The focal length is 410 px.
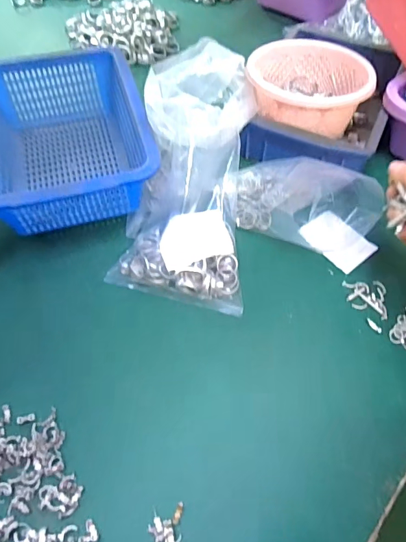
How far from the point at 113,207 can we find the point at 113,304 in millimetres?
115

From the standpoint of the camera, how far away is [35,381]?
1.245 ft

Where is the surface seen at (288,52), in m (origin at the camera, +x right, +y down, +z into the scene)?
(0.113, -0.286, 0.529)

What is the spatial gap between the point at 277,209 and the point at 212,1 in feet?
1.78

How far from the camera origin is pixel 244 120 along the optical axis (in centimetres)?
44.6

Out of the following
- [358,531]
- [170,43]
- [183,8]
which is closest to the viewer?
[358,531]

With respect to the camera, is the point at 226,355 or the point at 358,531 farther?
the point at 226,355

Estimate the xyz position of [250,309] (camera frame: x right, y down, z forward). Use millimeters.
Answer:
(48, 38, 417)

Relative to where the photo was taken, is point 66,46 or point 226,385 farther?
point 66,46

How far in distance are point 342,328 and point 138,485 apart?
0.752 ft

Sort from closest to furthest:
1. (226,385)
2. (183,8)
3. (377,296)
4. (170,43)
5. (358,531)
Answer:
1. (358,531)
2. (226,385)
3. (377,296)
4. (170,43)
5. (183,8)

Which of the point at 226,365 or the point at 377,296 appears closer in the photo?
the point at 226,365

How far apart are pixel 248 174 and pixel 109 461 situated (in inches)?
13.73

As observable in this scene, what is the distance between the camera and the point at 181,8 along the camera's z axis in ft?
2.51

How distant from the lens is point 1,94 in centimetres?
52.7

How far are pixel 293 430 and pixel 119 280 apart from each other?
0.22 metres

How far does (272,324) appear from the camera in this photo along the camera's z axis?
1.338 feet

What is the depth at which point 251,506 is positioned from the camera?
32.1 centimetres

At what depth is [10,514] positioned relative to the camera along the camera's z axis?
32.5 cm

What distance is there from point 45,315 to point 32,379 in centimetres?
6.2

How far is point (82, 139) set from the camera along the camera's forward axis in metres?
0.57

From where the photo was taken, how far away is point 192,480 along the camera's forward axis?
1.096ft

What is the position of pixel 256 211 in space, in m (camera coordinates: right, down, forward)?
(0.063, -0.069, 0.476)
